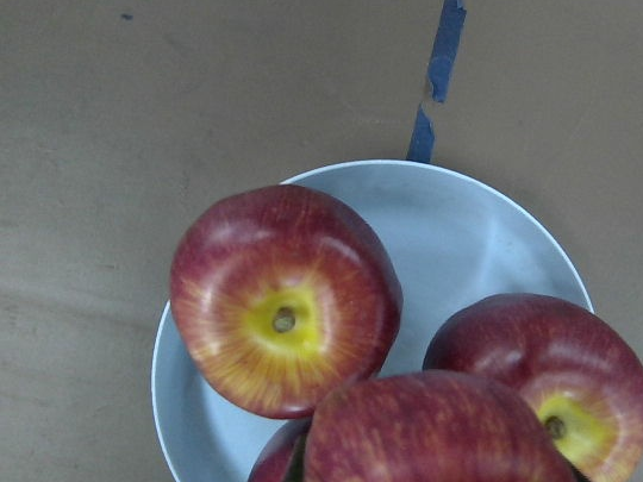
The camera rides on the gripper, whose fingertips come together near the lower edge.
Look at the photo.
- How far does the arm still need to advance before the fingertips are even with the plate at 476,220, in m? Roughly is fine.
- Still 0.07 m.
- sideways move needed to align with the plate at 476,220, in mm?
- 26 mm to the right.
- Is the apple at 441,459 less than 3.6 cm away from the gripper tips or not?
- No
